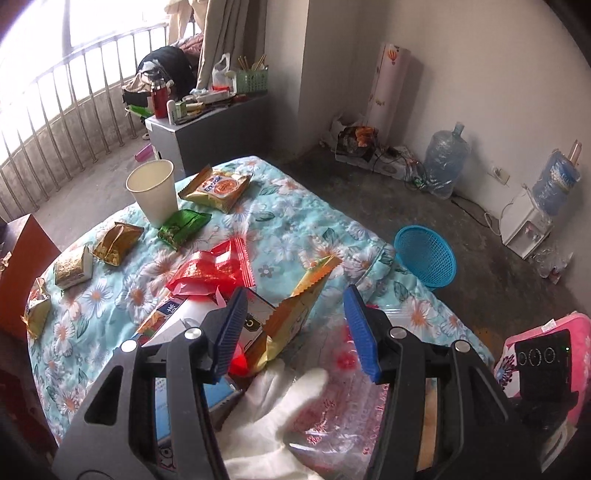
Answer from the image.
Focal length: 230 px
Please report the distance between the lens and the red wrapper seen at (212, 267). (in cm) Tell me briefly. Around 20.2 cm.
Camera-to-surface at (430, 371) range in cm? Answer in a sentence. I'd estimate 6.1 cm.
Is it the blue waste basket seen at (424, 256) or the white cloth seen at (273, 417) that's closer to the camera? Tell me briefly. The white cloth, by the look of it.
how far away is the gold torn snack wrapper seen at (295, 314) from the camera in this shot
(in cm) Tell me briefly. Maybe 14.4 cm.
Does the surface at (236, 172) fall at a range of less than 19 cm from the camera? no
